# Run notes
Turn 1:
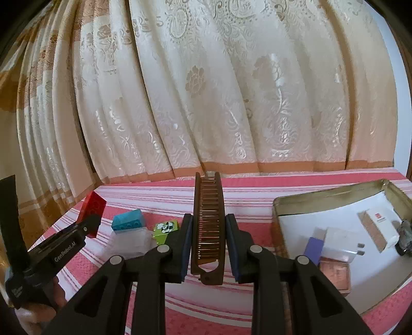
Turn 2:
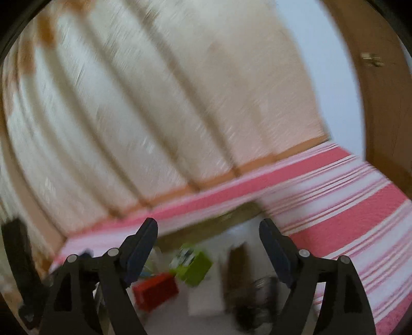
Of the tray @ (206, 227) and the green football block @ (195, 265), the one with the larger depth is the tray.
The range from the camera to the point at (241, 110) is 28.2cm.
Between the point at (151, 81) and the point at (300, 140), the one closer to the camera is the point at (151, 81).
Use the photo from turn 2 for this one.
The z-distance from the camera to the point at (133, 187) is 40.0cm.
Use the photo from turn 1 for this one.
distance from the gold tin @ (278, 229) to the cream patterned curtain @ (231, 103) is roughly 28.1cm
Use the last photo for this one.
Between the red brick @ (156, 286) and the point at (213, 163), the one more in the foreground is the red brick @ (156, 286).
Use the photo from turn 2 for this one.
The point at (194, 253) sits 16.3cm from the camera.
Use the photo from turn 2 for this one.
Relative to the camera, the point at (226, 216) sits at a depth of 22.6cm.
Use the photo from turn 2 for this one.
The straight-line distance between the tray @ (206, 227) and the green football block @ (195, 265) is 8.0cm.
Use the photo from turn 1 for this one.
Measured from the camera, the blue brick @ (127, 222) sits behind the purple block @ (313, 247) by 13.1cm.
